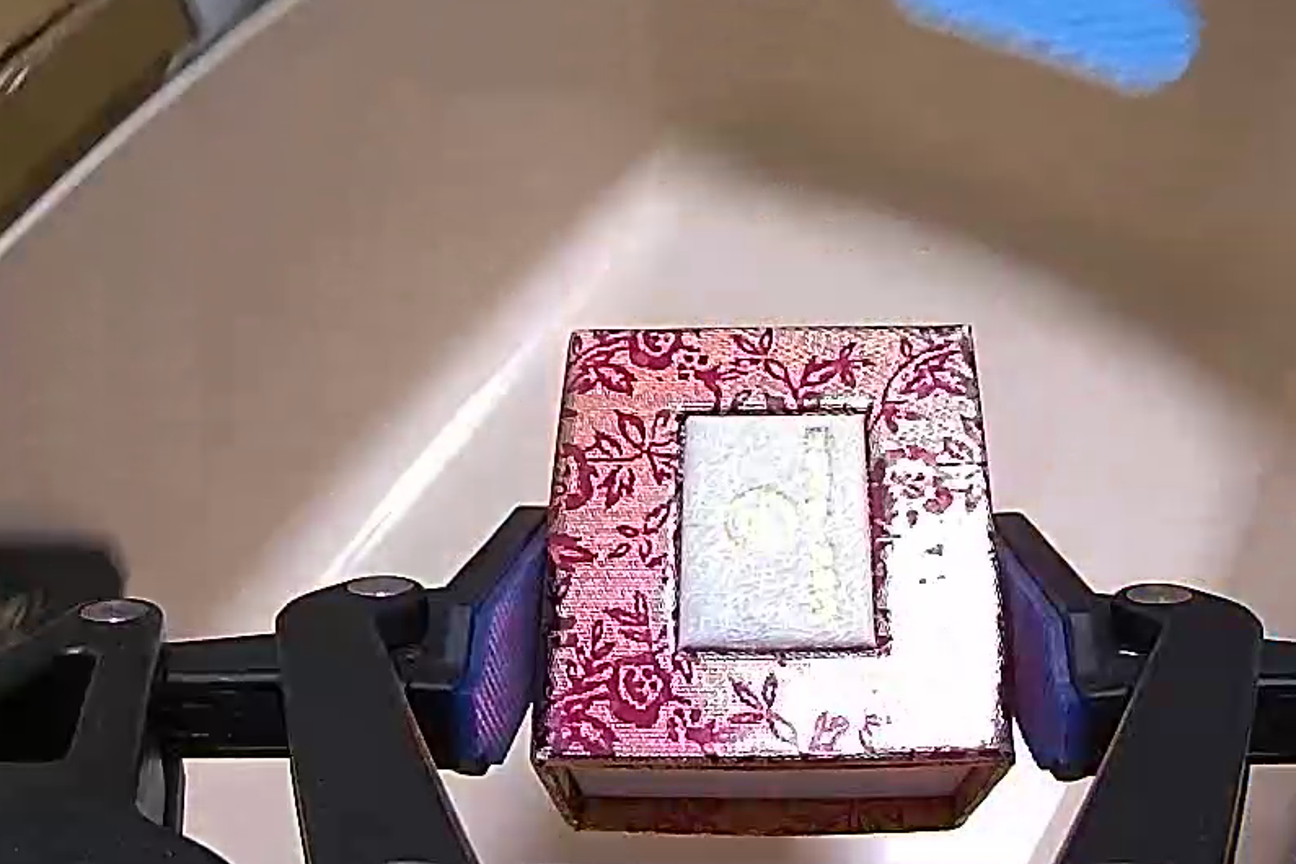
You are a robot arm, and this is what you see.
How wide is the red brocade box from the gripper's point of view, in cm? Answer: Roughly 4.5 centimetres
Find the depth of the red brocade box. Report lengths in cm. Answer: Roughly 11.9 centimetres
